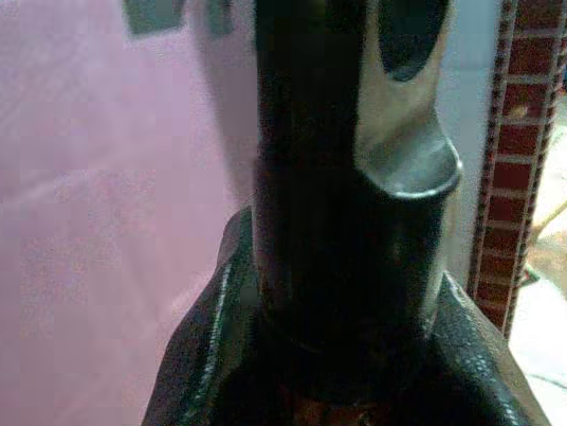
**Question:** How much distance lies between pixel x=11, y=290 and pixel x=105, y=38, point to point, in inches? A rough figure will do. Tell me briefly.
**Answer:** It's about 8 inches.

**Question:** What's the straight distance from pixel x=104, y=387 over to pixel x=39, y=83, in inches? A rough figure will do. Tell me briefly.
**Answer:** Approximately 10 inches.

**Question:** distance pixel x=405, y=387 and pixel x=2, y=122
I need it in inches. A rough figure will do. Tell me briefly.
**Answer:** Looks like 12 inches.

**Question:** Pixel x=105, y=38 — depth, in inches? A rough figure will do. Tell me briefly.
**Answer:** Looks like 14 inches.

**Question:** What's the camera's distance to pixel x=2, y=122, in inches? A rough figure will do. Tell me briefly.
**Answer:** I'd say 11 inches.

